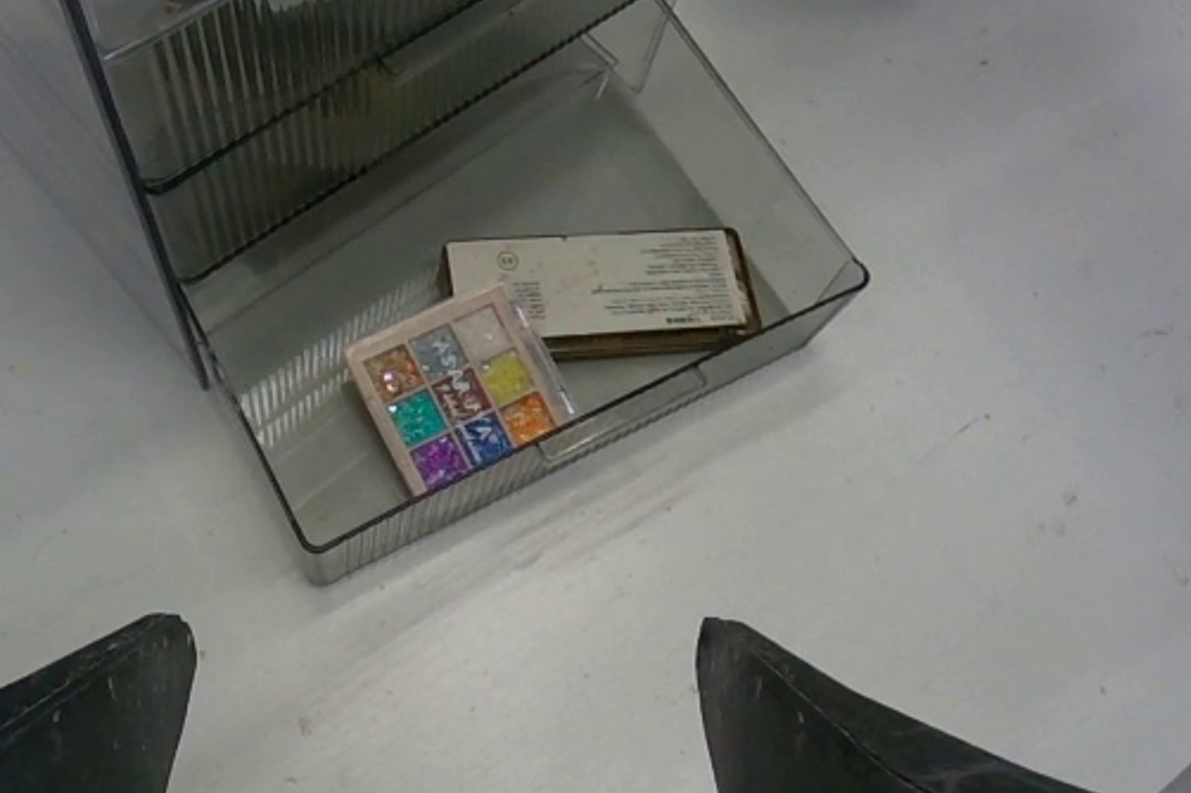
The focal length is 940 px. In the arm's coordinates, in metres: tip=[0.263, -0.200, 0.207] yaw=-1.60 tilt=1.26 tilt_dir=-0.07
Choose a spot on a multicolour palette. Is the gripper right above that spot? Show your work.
Multicolour palette: pixel (461, 392)
Where the gripper would land: (392, 779)
Offset right in the picture ≈ 0.020 m
Offset up in the picture ≈ 0.141 m
Picture right, in the arm's axes = (cos(yaw), sin(yaw)) = (cos(-1.60), sin(-1.60)) = (-0.029, -1.000)
Picture up, in the arm's axes = (-sin(yaw), cos(yaw)) = (1.000, -0.029)
Move = offset right * picture right + offset up * picture up = 0.020 * (-0.029, -1.000) + 0.141 * (1.000, -0.029) = (0.140, -0.024) m
Goal = tip + move = (0.263, -0.200) + (0.140, -0.024) = (0.403, -0.224) m
Length of the move = sqrt(0.140^2 + (-0.024)^2) = 0.142 m
Lined up (within 0.02 m)? 0.142 >= 0.02, so no
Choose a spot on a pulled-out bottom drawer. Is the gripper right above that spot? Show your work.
Pulled-out bottom drawer: pixel (776, 184)
Where the gripper would land: (392, 779)
Offset right in the picture ≈ 0.146 m
Offset up in the picture ≈ 0.234 m
Picture right, in the arm's axes = (cos(yaw), sin(yaw)) = (cos(-1.60), sin(-1.60)) = (-0.029, -1.000)
Picture up, in the arm's axes = (-sin(yaw), cos(yaw)) = (1.000, -0.029)
Move = offset right * picture right + offset up * picture up = 0.146 * (-0.029, -1.000) + 0.234 * (1.000, -0.029) = (0.230, -0.153) m
Goal = tip + move = (0.263, -0.200) + (0.230, -0.153) = (0.493, -0.353) m
Length of the move = sqrt(0.230^2 + (-0.153)^2) = 0.276 m
Lined up (within 0.02 m)? 0.276 >= 0.02, so no
